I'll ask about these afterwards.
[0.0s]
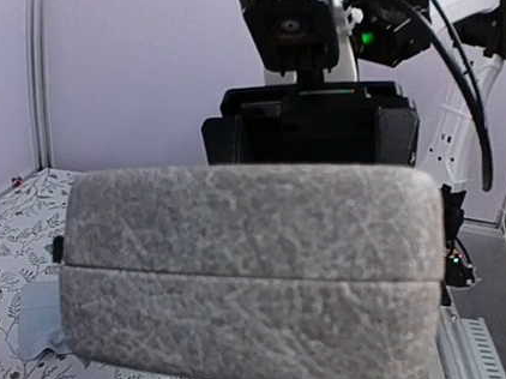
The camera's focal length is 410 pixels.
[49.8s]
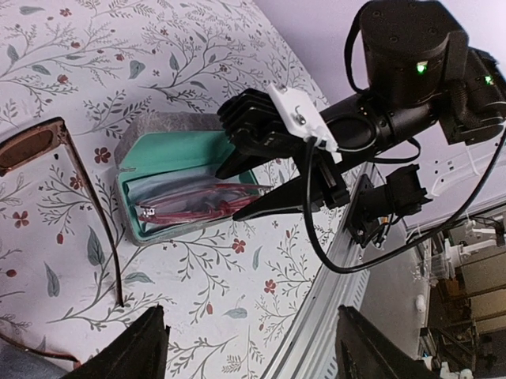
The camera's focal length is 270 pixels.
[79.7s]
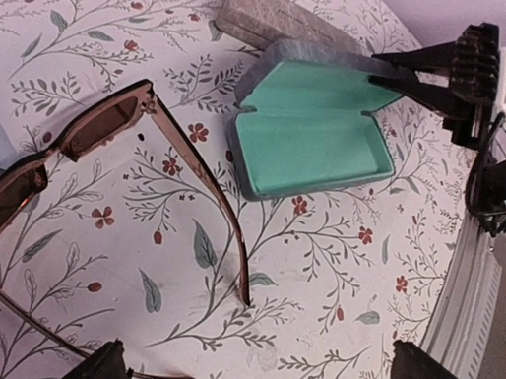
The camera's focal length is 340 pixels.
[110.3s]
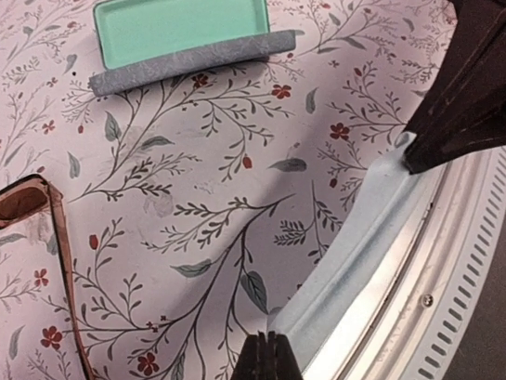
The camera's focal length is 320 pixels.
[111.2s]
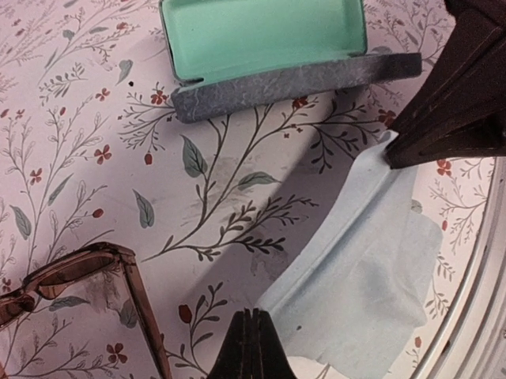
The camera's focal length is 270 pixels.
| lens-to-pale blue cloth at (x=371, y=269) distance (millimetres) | 138 |
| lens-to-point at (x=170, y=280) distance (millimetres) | 146 |
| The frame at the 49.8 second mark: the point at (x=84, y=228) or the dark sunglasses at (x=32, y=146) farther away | point at (x=84, y=228) |
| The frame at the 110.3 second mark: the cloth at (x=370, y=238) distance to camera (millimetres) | 113 |
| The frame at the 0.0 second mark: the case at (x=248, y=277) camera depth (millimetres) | 57 |
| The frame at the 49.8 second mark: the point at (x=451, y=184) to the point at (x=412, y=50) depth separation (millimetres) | 245 |
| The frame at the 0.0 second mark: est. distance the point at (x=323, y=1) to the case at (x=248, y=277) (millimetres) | 126 |
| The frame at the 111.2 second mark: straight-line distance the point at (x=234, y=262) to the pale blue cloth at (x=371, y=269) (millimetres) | 80 |
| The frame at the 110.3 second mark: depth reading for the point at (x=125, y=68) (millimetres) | 200 |
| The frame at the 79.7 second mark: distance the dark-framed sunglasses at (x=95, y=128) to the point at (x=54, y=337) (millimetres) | 120 |
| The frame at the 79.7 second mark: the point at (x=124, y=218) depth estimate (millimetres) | 193 |
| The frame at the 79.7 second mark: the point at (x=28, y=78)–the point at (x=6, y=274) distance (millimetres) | 132 |
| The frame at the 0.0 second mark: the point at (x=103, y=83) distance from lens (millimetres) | 780 |
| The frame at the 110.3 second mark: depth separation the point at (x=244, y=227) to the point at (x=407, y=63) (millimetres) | 77 |
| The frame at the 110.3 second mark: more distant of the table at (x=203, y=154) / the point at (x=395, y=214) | table at (x=203, y=154) |
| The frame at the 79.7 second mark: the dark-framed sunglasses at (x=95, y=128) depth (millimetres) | 178 |
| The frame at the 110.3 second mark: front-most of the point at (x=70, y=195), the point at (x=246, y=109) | point at (x=70, y=195) |
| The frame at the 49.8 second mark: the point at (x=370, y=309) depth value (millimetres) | 431 |
